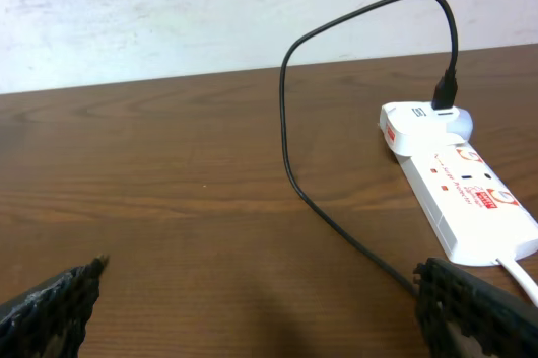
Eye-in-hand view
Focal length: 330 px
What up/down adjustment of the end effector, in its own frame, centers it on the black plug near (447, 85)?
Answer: up: 2.3 centimetres
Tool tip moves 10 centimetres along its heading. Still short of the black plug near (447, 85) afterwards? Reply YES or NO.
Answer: YES
